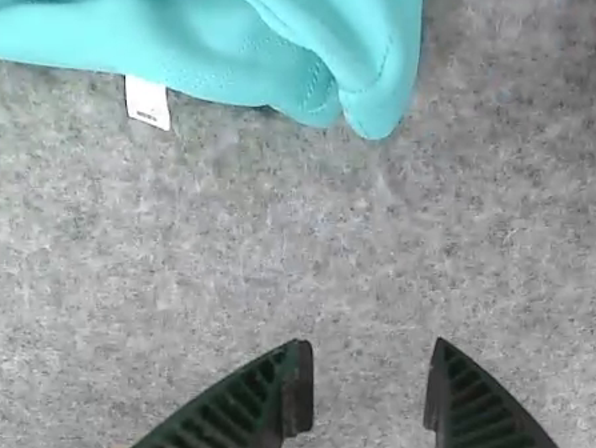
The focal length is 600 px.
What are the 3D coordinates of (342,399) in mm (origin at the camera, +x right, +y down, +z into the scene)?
(17, 69, 232)

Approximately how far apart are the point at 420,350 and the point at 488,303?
3.1 cm

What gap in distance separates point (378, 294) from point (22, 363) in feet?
0.455

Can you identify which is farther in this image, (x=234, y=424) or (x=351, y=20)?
(x=351, y=20)

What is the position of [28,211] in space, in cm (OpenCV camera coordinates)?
(-9.2, -0.4, 21.7)

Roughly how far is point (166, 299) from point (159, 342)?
0.018 meters

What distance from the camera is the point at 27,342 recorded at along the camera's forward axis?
0.235 meters

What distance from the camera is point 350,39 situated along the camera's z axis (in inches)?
6.03

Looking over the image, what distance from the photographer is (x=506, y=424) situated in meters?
0.099

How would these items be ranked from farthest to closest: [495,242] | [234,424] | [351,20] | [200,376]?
[200,376], [495,242], [351,20], [234,424]

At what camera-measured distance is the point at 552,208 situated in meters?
0.202

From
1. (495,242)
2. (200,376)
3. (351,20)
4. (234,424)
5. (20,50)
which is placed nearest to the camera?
(234,424)

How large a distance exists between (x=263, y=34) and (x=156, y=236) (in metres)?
0.081

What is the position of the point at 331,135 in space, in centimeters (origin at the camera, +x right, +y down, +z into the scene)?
(1.1, -2.9, 20.0)

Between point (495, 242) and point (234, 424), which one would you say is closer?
point (234, 424)

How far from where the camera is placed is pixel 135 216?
215 mm

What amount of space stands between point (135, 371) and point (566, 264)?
6.54 inches

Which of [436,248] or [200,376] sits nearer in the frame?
[436,248]

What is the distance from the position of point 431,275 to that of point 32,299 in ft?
0.477

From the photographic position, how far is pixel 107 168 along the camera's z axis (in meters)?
0.210

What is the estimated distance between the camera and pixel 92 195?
0.702 feet

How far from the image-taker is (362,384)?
0.752 ft

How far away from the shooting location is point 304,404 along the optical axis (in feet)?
0.405
